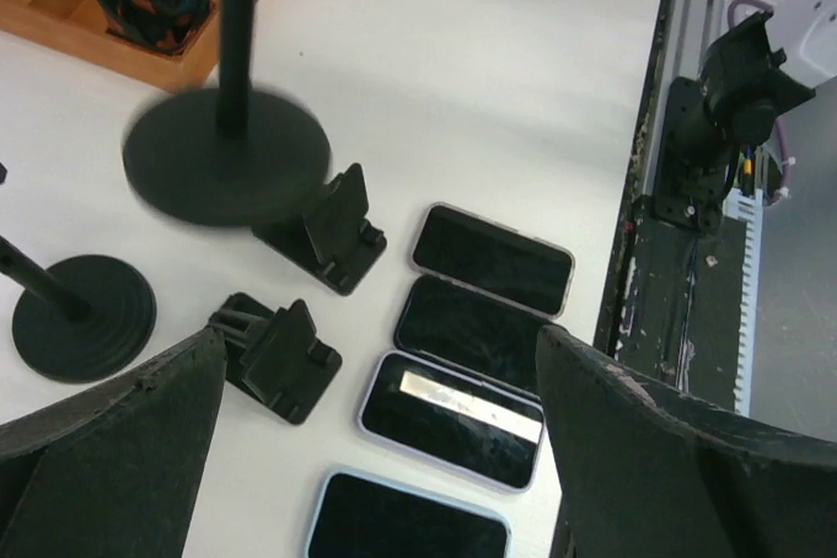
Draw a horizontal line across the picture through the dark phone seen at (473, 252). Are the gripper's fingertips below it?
yes
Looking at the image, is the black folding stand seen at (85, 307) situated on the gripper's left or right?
left
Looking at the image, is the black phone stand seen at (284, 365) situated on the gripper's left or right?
left
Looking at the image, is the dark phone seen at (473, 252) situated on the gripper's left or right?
right
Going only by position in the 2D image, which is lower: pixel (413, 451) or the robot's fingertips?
pixel (413, 451)
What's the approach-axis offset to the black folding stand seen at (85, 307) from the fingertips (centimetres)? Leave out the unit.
17.5
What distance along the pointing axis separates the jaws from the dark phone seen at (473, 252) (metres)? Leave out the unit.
0.251
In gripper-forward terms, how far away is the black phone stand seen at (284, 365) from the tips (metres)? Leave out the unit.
0.117
